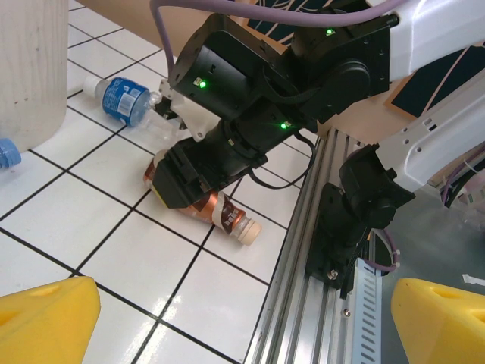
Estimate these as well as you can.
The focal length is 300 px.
Q: How far ahead, along the approach direction, is the barcode seen at 126,100 from the gripper fingers in inches? Tell me briefly.
A: About 15 inches along the axis.
Q: How far must the end effector move forward until its tips are level with the brown bottle seen at 214,208 in inches? Tell me briefly.
A: About 10 inches.
Q: The barcode seen at 126,100 sits on which side of the fingers, left or right? Answer in a sentence.
A: That's left.
